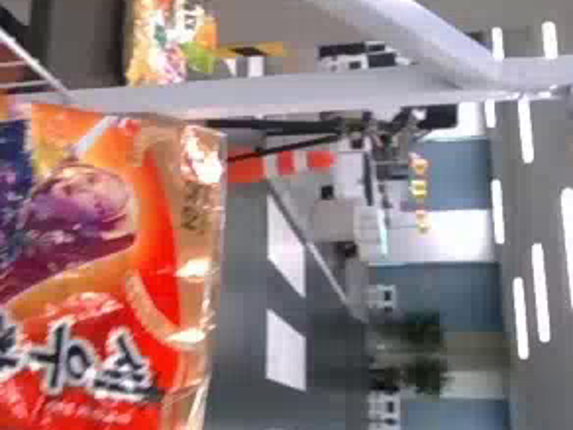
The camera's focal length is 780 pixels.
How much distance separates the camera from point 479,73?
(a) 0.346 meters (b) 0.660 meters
a
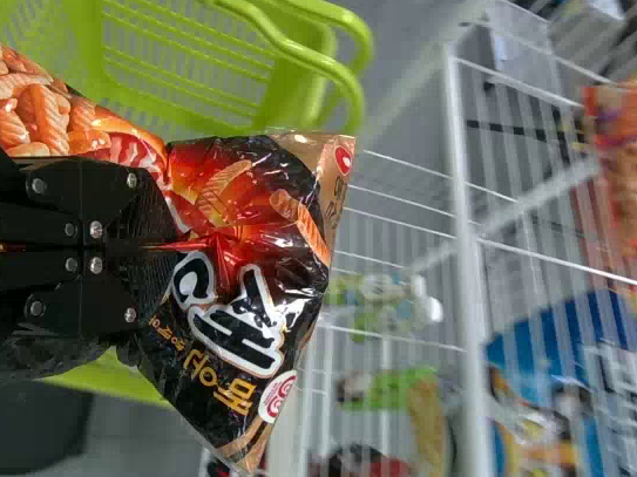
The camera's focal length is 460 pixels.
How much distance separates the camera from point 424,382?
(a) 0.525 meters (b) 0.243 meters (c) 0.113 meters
a
